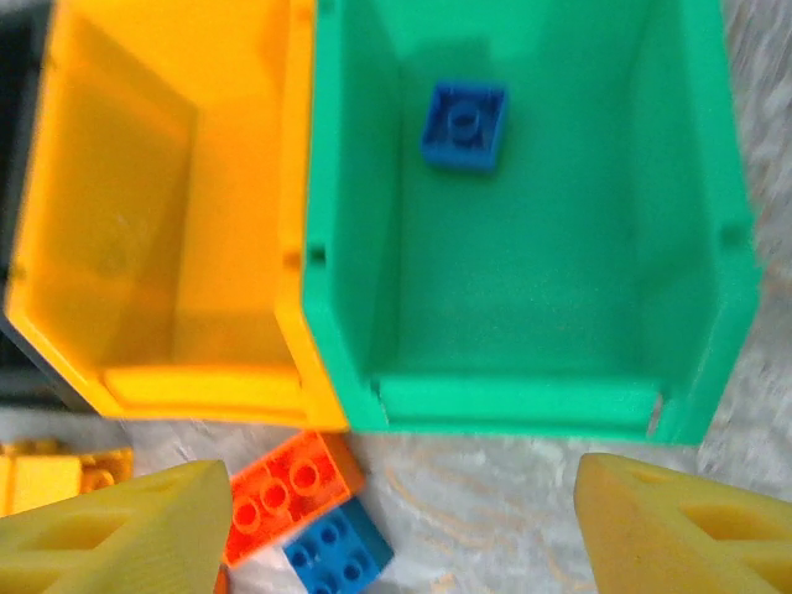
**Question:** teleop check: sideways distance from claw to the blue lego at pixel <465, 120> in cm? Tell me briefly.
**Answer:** 2.8 centimetres right, more or less.

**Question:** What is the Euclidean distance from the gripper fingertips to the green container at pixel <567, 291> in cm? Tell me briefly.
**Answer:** Around 13.2 centimetres to the green container.

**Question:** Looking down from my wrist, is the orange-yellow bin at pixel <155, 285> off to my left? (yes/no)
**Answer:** Yes.

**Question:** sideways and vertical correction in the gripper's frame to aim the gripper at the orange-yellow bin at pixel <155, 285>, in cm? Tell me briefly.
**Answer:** The gripper should go 12.0 centimetres left and 2.4 centimetres down.

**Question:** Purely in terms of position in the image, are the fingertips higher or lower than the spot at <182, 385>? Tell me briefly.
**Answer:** In the image, the fingertips appear lower than the spot at <182, 385>.

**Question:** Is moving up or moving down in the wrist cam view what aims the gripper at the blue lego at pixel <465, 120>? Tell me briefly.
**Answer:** Up, in the image.

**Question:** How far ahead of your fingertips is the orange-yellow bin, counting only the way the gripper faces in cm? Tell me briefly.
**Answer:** The orange-yellow bin: 14.8 centimetres.

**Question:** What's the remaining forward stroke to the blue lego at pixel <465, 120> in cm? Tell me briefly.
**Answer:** 14.5 centimetres ahead.

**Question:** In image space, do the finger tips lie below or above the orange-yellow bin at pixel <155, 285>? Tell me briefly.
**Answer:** The finger tips appear below the orange-yellow bin at pixel <155, 285> in the image.

